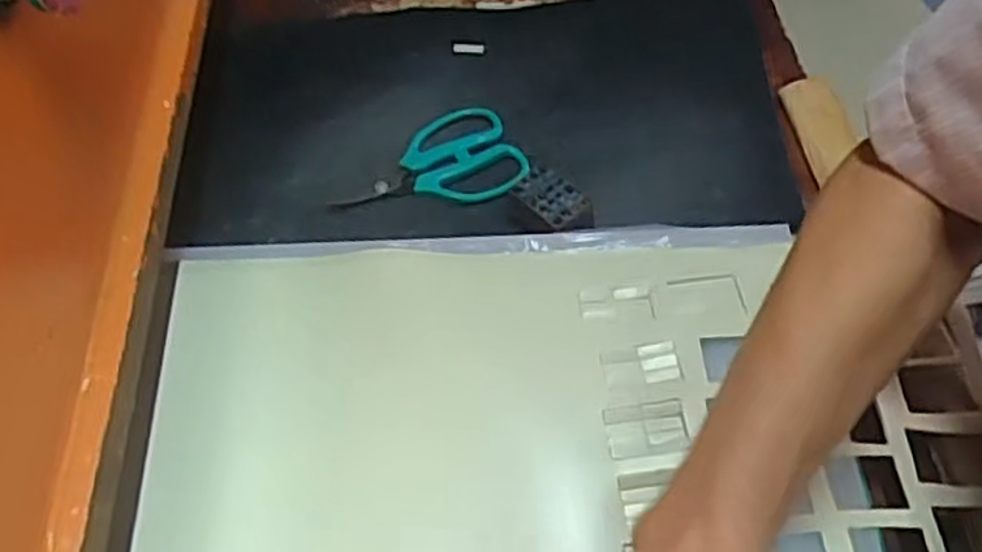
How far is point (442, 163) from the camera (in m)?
0.641
